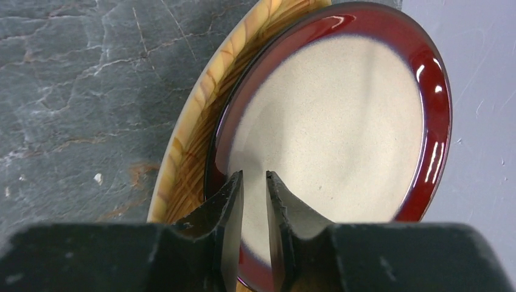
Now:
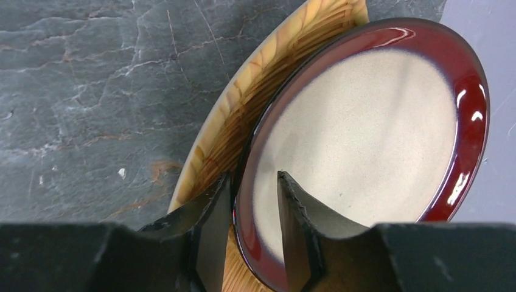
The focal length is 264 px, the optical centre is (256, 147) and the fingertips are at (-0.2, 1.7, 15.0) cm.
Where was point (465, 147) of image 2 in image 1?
[433, 121]
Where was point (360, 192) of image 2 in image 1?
[340, 182]
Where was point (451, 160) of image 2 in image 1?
[423, 137]
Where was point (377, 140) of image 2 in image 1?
[346, 127]
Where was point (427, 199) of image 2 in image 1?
[408, 180]
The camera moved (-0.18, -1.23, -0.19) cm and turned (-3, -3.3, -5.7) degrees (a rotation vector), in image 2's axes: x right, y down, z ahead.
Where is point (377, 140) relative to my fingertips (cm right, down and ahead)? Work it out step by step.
Same point in image 1: (346, 127)
Lens distortion: too large to triangulate
Depth by eye ≈ 18.7 cm
Right of the camera = (x − centre x) × depth ÷ focal length = (377 − 256) × 18.7 ÷ 264 = 8.6 cm
Down from the camera = (y − centre y) × depth ÷ focal length = (140 − 147) × 18.7 ÷ 264 = -0.5 cm
From the fingertips = (right, down, depth) − fingertips = (8.6, -0.5, 18.7) − (-0.2, 1.7, 15.0) = (8.8, -2.2, 3.7) cm
Between the fingers? no
